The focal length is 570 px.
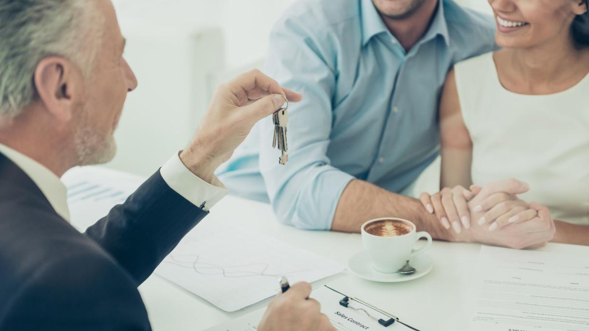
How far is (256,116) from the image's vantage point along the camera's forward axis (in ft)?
2.87

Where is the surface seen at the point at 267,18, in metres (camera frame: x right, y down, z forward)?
(-0.13, -0.68, 2.66)

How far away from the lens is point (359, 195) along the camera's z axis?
1150 mm

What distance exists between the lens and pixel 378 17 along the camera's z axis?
1.34m

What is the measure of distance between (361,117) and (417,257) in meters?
0.53

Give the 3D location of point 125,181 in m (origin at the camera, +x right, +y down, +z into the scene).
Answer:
(-0.40, 0.04, 1.37)

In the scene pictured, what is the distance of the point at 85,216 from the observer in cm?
115

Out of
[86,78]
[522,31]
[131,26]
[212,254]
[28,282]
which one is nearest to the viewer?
[28,282]

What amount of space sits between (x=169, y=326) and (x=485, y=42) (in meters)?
1.07

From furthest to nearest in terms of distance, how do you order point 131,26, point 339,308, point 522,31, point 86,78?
point 131,26, point 522,31, point 339,308, point 86,78

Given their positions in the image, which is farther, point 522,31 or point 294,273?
point 522,31

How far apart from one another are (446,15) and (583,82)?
0.39 meters

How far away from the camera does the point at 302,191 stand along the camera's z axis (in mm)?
1171

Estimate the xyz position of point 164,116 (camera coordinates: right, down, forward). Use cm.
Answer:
(-42, -16, 187)

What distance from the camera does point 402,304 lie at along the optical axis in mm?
799

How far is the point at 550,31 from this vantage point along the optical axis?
1217 mm

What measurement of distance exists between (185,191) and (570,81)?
885 millimetres

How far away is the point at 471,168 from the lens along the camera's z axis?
53.8 inches

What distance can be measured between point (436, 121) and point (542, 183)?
11.8 inches

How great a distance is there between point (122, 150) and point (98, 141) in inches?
49.7

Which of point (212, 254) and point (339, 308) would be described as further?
point (212, 254)

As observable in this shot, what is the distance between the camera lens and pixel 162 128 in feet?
6.16
